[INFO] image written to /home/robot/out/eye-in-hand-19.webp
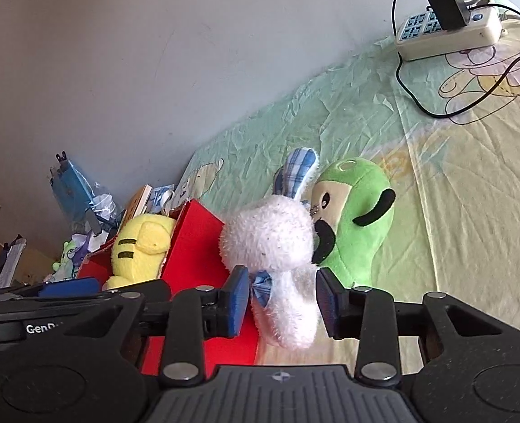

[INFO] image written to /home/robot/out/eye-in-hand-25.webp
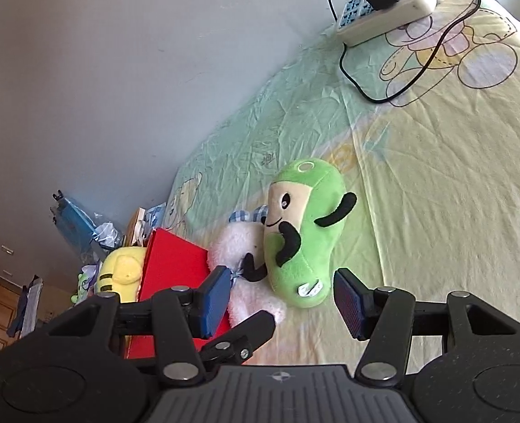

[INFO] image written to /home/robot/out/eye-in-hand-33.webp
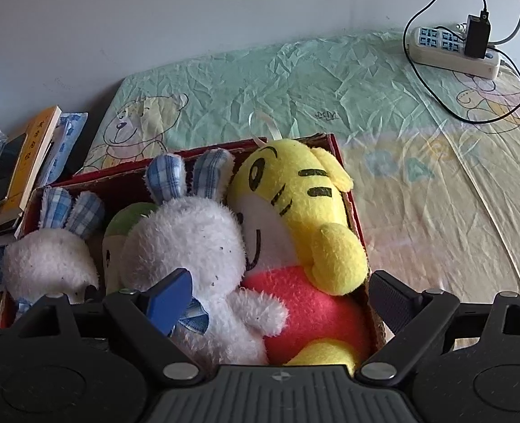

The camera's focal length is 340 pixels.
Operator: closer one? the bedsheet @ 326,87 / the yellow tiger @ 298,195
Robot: yellow tiger
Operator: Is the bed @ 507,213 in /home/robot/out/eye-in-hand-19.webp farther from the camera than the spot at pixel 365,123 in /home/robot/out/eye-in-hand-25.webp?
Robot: No
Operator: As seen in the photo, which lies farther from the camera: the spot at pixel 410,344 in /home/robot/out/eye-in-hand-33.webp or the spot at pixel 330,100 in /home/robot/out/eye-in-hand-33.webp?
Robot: spot at pixel 330,100 in /home/robot/out/eye-in-hand-33.webp
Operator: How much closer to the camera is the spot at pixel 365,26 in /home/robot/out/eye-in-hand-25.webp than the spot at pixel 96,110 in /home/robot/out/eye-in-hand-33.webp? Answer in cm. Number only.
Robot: 29.2
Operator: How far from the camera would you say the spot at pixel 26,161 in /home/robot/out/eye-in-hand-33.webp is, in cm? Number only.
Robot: 47.0
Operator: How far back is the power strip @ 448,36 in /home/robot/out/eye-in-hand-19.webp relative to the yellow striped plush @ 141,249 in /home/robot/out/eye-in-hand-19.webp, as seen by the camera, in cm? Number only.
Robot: 7.4
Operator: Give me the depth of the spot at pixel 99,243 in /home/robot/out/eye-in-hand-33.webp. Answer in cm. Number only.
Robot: 25.8
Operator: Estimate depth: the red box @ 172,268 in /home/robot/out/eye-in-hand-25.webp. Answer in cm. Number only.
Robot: 33.6
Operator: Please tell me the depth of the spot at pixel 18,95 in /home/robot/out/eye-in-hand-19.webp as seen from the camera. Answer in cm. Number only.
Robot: 79.6
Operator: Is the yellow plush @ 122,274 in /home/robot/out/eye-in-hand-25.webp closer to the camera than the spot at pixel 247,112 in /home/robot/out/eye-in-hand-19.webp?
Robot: Yes
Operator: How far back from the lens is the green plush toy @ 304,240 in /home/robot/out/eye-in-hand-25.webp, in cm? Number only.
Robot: 26.4
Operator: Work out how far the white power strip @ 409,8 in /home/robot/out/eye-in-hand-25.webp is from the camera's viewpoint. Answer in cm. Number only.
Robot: 32.2
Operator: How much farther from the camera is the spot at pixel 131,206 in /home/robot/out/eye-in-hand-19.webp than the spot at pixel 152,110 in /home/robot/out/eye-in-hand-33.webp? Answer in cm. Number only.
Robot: 29.6
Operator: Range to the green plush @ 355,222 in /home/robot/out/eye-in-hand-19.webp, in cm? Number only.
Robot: 24.5
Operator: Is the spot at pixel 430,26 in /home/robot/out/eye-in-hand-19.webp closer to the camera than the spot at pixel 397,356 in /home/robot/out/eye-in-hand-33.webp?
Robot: No
